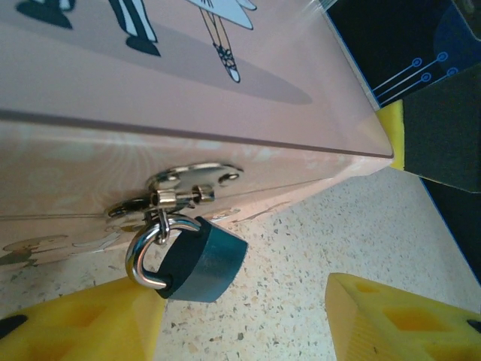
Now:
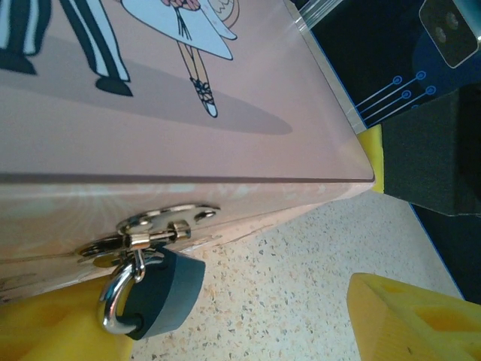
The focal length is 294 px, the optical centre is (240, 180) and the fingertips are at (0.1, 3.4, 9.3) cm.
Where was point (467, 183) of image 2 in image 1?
out of view
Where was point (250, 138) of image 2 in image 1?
[269, 106]
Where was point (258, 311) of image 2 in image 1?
[272, 288]
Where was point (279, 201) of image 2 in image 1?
[300, 171]
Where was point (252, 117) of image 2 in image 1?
[271, 86]
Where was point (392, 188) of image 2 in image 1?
[413, 164]
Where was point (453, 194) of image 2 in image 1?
[477, 171]
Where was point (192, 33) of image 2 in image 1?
[213, 1]
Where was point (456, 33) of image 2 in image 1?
out of view
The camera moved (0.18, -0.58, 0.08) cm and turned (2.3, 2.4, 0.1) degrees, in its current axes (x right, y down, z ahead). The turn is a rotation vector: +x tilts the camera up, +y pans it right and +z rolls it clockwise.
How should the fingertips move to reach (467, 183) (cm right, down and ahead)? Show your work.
In image 1: out of view, so can't triangulate
Estimated depth: about 13.7 cm
Right of the camera = (x - centre x) * depth / focal length = (467 - 240) * 13.7 / 294 = 10.6 cm
Down from the camera = (y - centre y) * depth / focal length = (183 - 180) * 13.7 / 294 = 0.1 cm
From the fingertips = (right, down, depth) - fingertips = (10.6, 0.1, 13.7) - (0.1, 3.4, 9.3) = (10.5, -3.3, 4.4) cm
Between the fingers? no
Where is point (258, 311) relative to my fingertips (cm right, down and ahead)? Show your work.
In image 1: (272, 288)
Lens distortion: small, but there's too little parallax to triangulate reliably
Estimated depth: about 16.5 cm
Right of the camera = (x - centre x) * depth / focal length = (258 - 240) * 16.5 / 294 = 1.0 cm
Down from the camera = (y - centre y) * depth / focal length = (311 - 180) * 16.5 / 294 = 7.4 cm
From the fingertips = (right, down, depth) - fingertips = (1.0, 7.4, 16.5) - (0.1, 3.4, 9.3) = (0.9, 4.0, 7.2) cm
Between the fingers? no
